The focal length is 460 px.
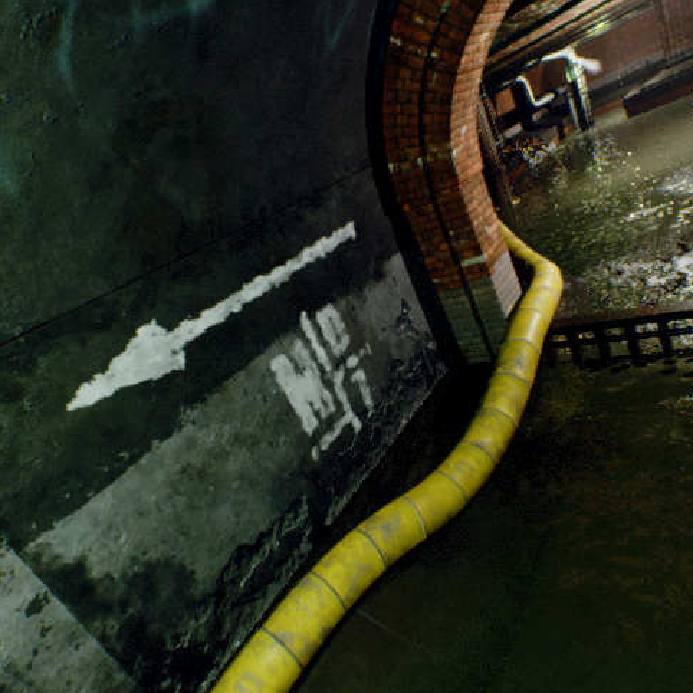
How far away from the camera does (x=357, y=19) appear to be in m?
3.81

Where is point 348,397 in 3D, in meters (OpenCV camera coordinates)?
(0.02, 0.48, 4.34)

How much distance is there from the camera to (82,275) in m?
2.65

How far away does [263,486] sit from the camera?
11.7ft

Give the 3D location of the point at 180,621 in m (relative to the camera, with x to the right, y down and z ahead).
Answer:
(-1.08, 1.80, 2.99)

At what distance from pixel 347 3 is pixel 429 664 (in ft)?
16.0

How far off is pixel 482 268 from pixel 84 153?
402 centimetres

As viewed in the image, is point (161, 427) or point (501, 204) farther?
point (501, 204)

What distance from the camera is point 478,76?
4797 millimetres

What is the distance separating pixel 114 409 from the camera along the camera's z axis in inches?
111

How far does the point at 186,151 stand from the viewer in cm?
299

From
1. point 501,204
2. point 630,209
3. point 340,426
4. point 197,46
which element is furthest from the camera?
point 630,209

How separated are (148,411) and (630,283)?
22.8 ft

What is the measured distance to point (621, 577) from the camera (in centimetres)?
322

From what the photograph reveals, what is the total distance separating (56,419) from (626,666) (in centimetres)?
366

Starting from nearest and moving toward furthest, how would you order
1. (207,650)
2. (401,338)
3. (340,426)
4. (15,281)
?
1. (15,281)
2. (207,650)
3. (340,426)
4. (401,338)

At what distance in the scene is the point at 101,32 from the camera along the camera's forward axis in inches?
89.2

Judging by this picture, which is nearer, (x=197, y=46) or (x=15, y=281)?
(x=15, y=281)

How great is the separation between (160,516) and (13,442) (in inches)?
38.1

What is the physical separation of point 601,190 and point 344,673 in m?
36.7

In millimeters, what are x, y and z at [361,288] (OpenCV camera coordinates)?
(155, -582, 4625)

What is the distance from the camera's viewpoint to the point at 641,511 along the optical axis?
3605 mm

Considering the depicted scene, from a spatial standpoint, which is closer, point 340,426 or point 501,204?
point 340,426
